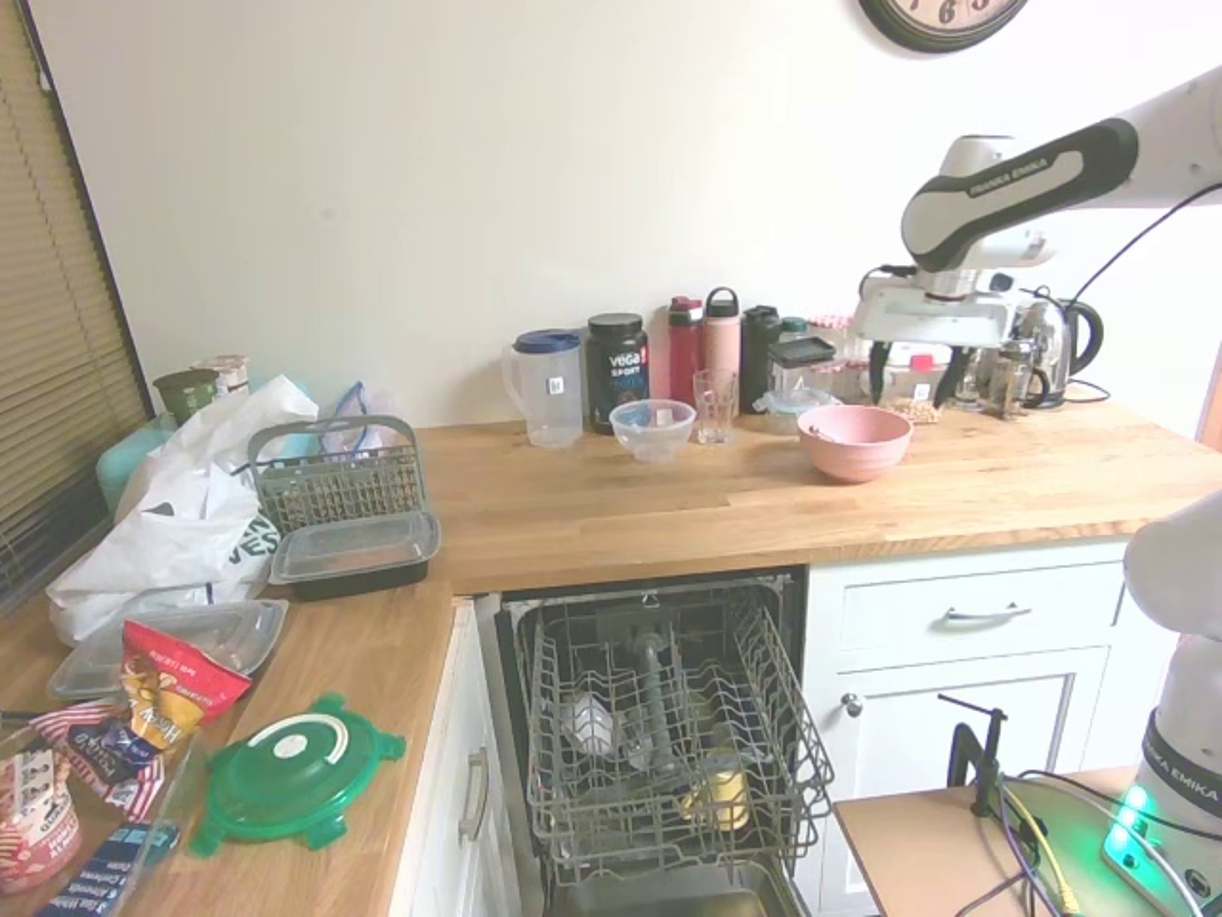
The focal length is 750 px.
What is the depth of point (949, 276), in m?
0.913
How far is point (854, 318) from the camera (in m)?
0.987
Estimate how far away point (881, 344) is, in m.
0.996
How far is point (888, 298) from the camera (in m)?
0.955
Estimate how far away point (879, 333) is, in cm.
97.9
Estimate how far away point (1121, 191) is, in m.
0.638
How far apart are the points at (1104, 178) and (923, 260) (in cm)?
19.6
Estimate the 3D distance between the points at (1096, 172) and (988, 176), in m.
0.108
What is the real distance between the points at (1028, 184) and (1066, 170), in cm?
3.6
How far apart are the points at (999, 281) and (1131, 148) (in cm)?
31.4
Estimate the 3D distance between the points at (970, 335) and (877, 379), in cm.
12.6
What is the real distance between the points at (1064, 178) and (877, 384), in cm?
39.4
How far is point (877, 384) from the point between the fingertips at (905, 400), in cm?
5.8
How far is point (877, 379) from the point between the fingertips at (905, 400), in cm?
6.4
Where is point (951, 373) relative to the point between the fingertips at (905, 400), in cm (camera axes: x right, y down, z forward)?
4.8, -3.3, -3.5
